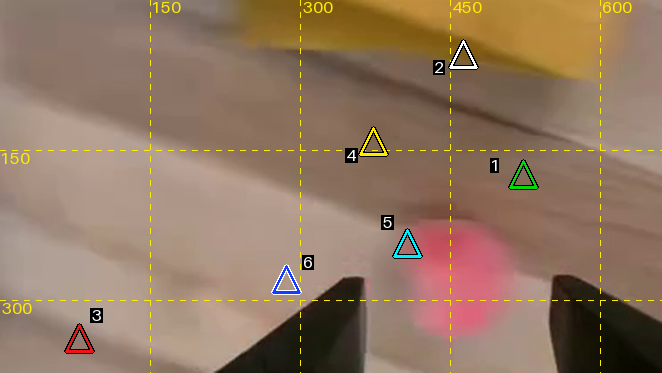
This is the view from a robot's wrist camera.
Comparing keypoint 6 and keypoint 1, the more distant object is keypoint 6.
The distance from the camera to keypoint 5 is 17 cm.
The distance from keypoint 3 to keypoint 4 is 14 cm.
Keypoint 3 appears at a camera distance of 23 cm.
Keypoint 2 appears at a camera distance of 14 cm.
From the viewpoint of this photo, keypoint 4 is 16 cm away.
